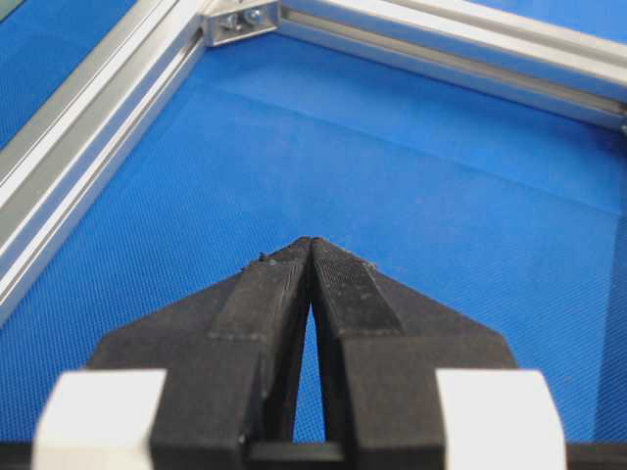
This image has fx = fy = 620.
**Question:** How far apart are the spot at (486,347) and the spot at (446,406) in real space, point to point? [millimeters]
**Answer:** The distance is about 12 millimeters.

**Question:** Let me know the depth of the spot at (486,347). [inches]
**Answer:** Somewhere near 2.8 inches.

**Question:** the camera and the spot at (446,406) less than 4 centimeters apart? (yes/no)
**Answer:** No

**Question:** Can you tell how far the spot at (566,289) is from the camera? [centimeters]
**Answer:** That's 24.5 centimeters.

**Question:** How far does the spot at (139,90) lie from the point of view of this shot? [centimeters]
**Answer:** It's about 27.7 centimeters away.

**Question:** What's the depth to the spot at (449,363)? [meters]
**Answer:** It's roughly 0.069 meters from the lens.

